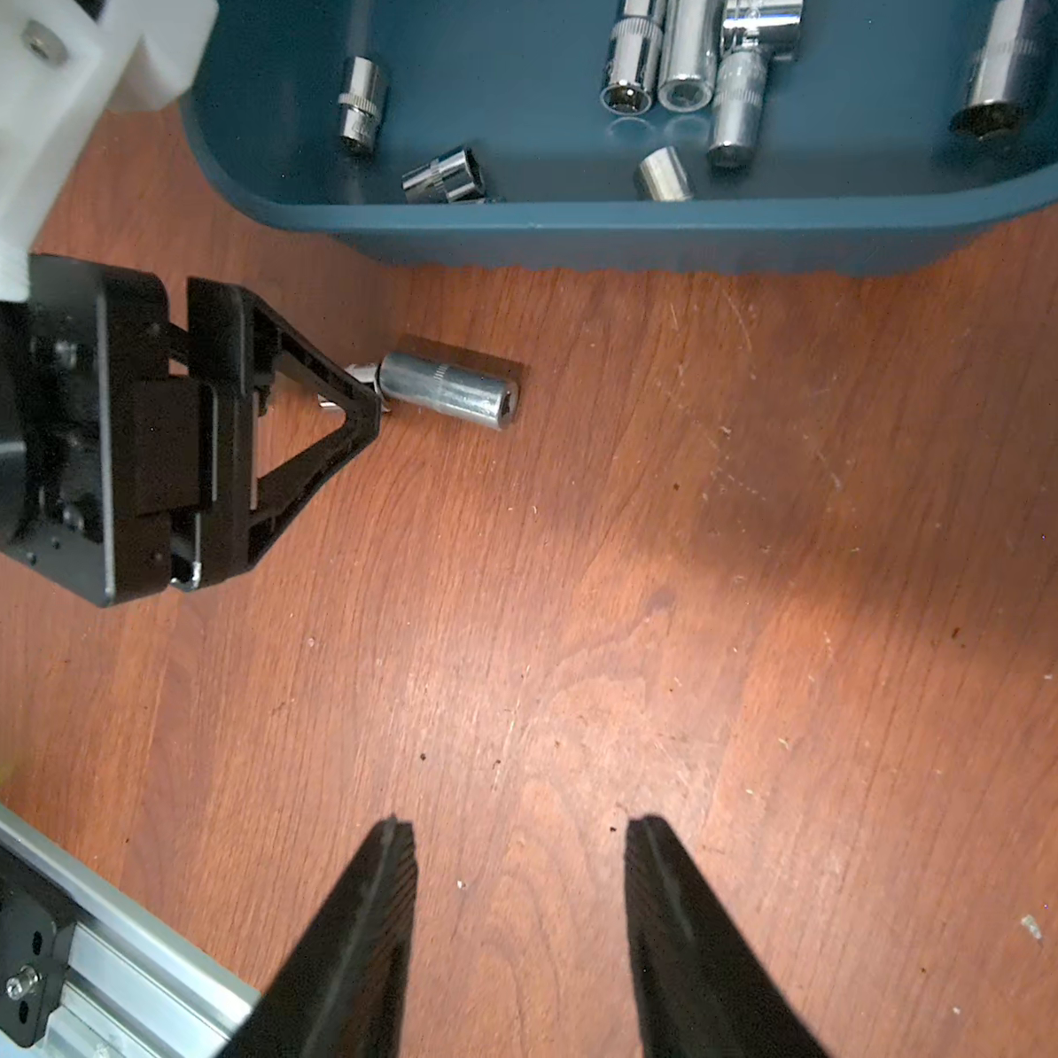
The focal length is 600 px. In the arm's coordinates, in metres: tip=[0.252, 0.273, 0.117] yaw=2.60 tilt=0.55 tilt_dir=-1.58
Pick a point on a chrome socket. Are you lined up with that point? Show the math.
Chrome socket: pixel (451, 392)
Spot straight below the gripper: (634, 687)
Offset right in the image: about -0.060 m
Offset up in the image: about 0.092 m
Image right, in the arm's axes = (cos(yaw), sin(yaw)) = (cos(2.60), sin(2.60)) = (-0.857, 0.516)
Image up, in the arm's axes = (-sin(yaw), cos(yaw)) = (-0.516, -0.857)
Move = offset right * image right + offset up * image up = -0.060 * (-0.857, 0.516) + 0.092 * (-0.516, -0.857) = (0.004, -0.110) m
Target = tip + move = (0.252, 0.273) + (0.004, -0.110) = (0.256, 0.163) m
Length of the move = sqrt(0.004^2 + (-0.110)^2) = 0.110 m
Lined up (within 0.02 m)? 0.110 >= 0.02, so no
